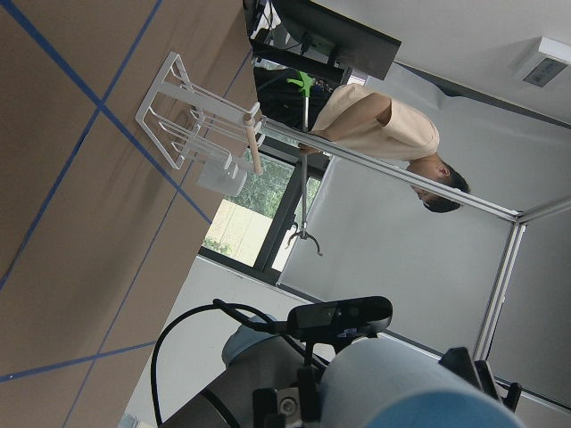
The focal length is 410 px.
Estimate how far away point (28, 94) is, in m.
0.43
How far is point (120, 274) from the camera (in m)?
0.83
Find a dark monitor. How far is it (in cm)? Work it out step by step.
Location: (351, 45)
Edge pixels: (278, 13), (390, 64)
Size in the image = √((390 - 278)² + (64 - 13)²) = 123 px
Actual size ≈ 30.9 cm
Distance = focal length · actual size / size in the image = 410 · 30.9 / 123 = 103.0 cm
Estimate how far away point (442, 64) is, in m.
2.70
